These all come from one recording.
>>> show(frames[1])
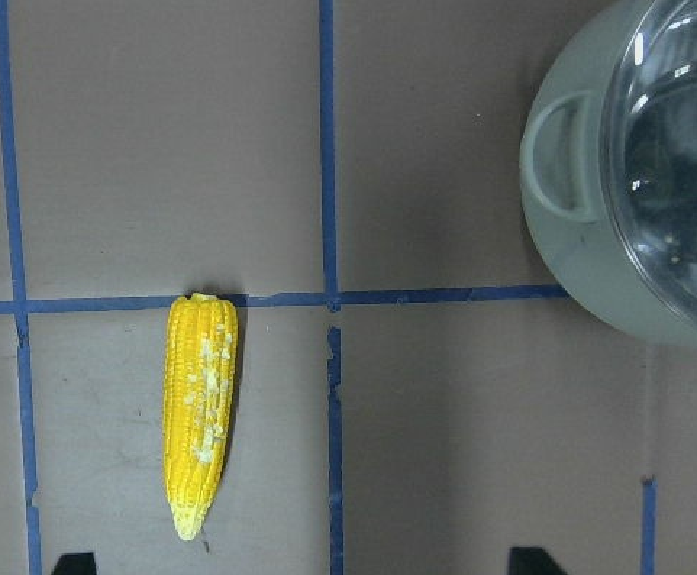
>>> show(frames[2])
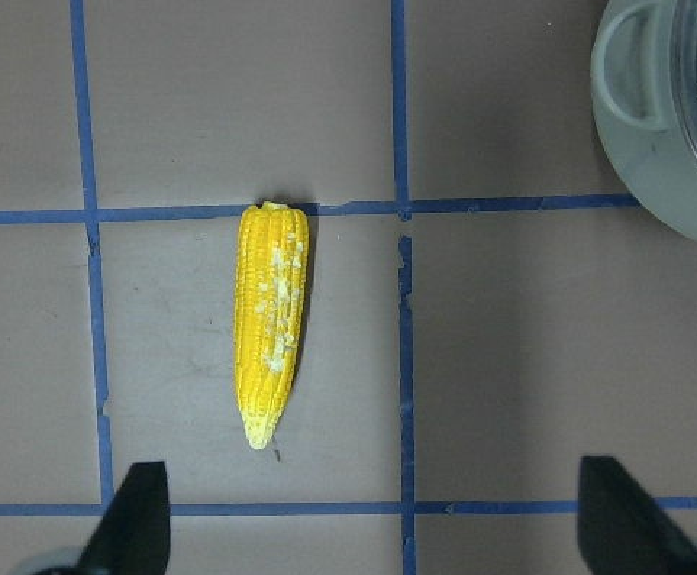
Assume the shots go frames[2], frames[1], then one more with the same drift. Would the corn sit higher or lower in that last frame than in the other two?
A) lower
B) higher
A
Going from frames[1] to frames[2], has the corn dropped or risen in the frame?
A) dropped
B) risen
B
